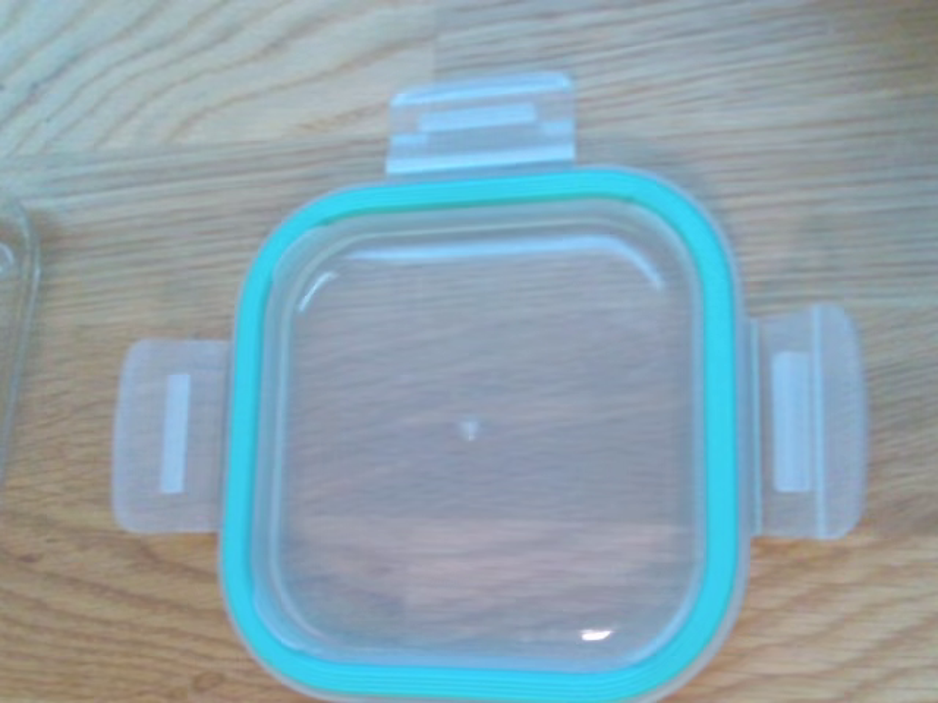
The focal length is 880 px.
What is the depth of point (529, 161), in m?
0.223
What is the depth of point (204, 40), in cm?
25.1
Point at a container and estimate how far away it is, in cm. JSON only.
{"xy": [496, 431], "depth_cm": 21.7}
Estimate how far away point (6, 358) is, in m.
0.247
